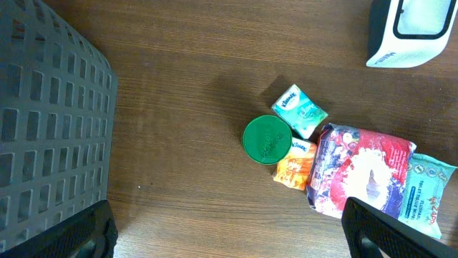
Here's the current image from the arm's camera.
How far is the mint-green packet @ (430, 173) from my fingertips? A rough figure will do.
approximately 39 cm
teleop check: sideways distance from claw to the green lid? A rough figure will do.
right 5 cm
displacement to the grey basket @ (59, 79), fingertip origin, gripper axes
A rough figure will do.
left 18 cm, up 1 cm, forward 17 cm
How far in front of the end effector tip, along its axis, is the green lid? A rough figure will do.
approximately 20 cm
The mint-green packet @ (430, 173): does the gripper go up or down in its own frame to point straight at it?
down
